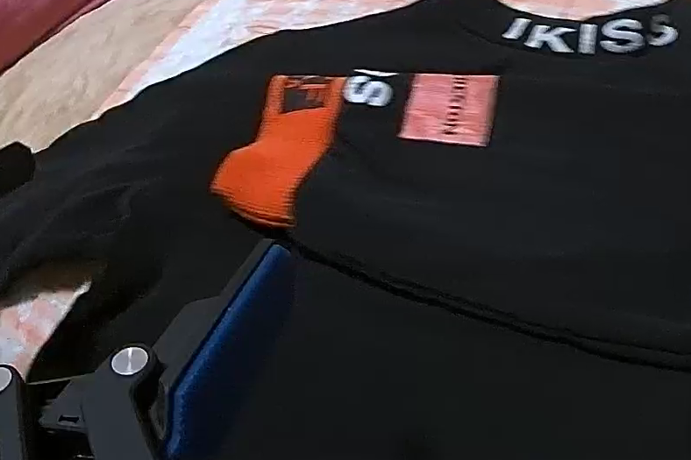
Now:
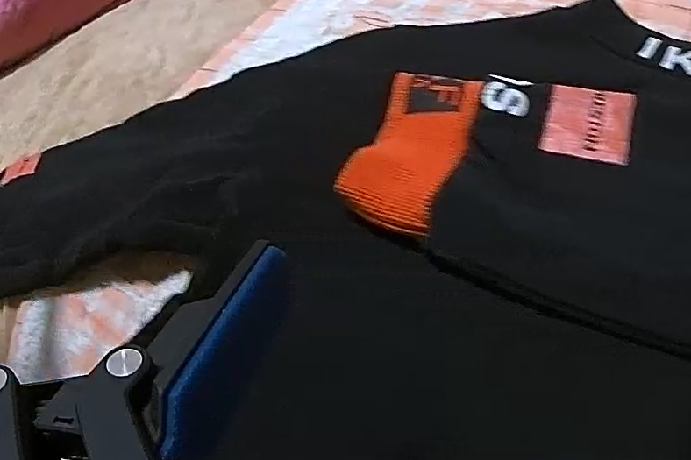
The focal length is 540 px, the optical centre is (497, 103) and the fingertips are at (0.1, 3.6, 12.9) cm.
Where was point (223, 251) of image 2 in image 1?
[119, 254]
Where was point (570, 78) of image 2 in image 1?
[434, 65]
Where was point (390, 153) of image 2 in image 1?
[262, 152]
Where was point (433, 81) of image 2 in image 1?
[304, 80]
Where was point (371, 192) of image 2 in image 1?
[243, 189]
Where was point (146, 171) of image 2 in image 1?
[65, 188]
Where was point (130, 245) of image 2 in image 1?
[48, 258]
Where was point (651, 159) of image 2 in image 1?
[516, 138]
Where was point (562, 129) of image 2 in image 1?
[423, 115]
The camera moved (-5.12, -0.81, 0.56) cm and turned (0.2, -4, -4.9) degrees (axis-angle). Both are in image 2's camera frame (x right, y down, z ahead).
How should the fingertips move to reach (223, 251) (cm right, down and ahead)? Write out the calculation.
Same point in image 1: (119, 254)
Lens distortion: too large to triangulate
Depth by eye ≈ 21.6 cm
Right of the camera ≈ -12.5 cm
Down from the camera ≈ 6.7 cm
From the fingertips = (right, down, depth) - fingertips = (-12.5, 6.7, 21.6) - (0.1, 3.6, 12.9) = (-12.6, 3.1, 8.7) cm
Is that point where the fingertips would close? no
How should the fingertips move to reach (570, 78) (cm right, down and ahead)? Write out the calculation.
Same point in image 1: (434, 65)
Lens distortion: small
Corrected for the turn = (434, 65) rotated by (-0.2, 4, 4.9) degrees = (475, 63)
Parallax in x = 475 - 570 = -95 px
Pixels from centre = 475 - 497 = -22 px
Depth = (focal length · move right - pixels from centre · move ahead) / parallax = (540 · (-5.12) - (-22) · 0.56) / (-95) = (-2764.8 - (-12.32)) / (-95) = -2752.48 / (-95) = 29.0 cm
Right of the camera = (x - centre x) · depth / focal length = (570 - 497) · 29.0 / 540 = 3.9 cm
Down from the camera = (y - centre y) · depth / focal length = (78 - 103) · 29.0 / 540 = -1.3 cm
From the fingertips = (right, down, depth) - fingertips = (3.9, -1.3, 29.0) - (0.1, 3.6, 12.9) = (3.8, -4.9, 16.1) cm
Is that point where the fingertips would close? no
